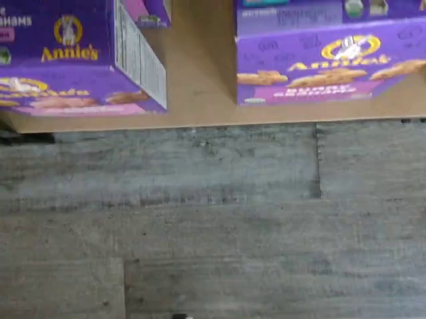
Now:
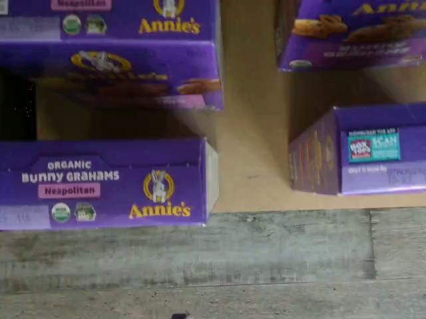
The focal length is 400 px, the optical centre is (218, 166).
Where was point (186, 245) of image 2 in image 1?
[141, 169]
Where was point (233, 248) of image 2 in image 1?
[187, 172]
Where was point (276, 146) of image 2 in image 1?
[221, 63]
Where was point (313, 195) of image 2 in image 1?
[256, 110]
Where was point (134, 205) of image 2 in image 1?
[43, 50]
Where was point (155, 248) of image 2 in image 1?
[112, 173]
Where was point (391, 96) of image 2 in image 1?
hidden
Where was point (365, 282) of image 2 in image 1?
[310, 201]
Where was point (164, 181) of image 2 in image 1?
[70, 27]
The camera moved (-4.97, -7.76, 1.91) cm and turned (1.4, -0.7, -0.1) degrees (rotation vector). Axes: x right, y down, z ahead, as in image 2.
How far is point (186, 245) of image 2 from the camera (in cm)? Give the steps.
Same point in image 1: (141, 169)
Lens distortion: small
Without the rotation = (141, 169) rotated by (-1.4, 0.7, 0.1) degrees = (146, 179)
Disparity in y = 179 − 245 = -66 px
Pixels from centre = 179 − 166 = 13 px
Depth = (focal length × move down − pixels from centre × move ahead) ÷ disparity = (400 × (-7.76) − 13 × 1.91) ÷ (-66) = (-3104 − 24.83) ÷ (-66) = -3128.83 ÷ (-66) = 47.4 cm
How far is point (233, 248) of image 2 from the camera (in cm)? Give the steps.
Same point in image 1: (187, 172)
Lens distortion: small
Without the rotation = (187, 172) rotated by (-1.4, 0.7, 0.1) degrees = (192, 182)
Disparity in y = 182 − 248 = -66 px
Pixels from centre = 182 − 166 = 16 px
Depth = (focal length × move down − pixels from centre × move ahead) ÷ disparity = (400 × (-7.76) − 16 × 1.91) ÷ (-66) = (-3104 − 30.56) ÷ (-66) = -3134.56 ÷ (-66) = 47.5 cm
